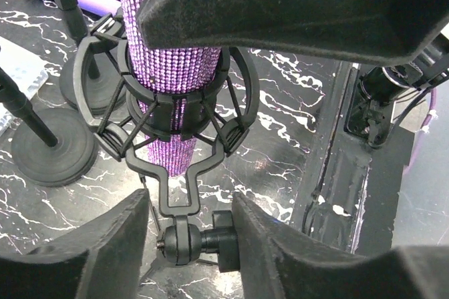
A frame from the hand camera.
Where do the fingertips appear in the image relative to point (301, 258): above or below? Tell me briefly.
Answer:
The fingertips appear above point (301, 258) in the image.
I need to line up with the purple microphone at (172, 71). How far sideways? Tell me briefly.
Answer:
Approximately 0.6 cm left.
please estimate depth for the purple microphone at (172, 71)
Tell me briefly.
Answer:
Close to 12.0 cm.
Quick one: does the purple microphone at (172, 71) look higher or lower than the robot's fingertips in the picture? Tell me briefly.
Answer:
In the picture, the purple microphone at (172, 71) appears higher than the robot's fingertips.
